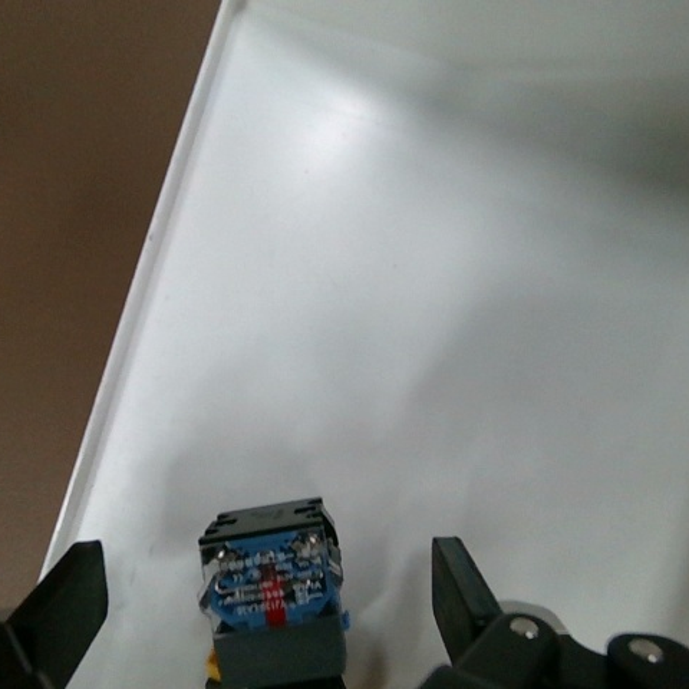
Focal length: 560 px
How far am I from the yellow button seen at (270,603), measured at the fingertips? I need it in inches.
My estimate: 0.8in.

